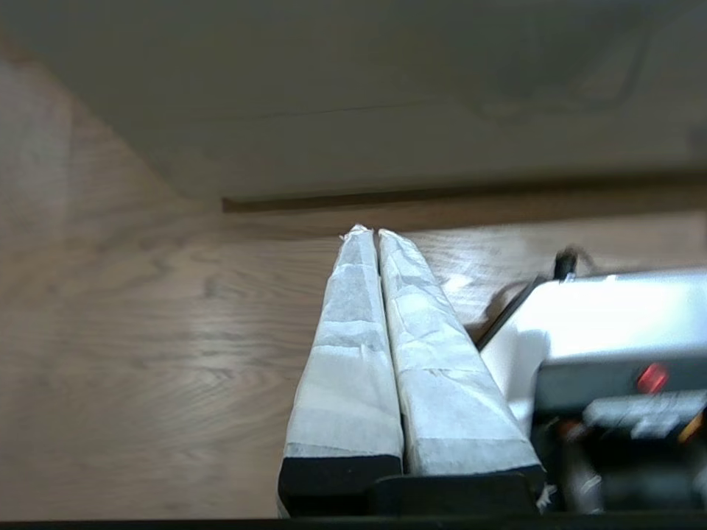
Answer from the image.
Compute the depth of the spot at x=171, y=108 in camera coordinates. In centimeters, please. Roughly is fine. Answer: 51 cm
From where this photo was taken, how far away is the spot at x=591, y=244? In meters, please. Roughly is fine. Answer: 0.88 m
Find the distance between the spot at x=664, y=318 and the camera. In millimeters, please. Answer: 602 mm
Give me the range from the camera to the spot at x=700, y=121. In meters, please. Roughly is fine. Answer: 0.65 m
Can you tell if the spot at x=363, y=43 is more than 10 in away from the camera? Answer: Yes
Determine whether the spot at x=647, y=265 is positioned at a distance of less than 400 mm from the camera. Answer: No
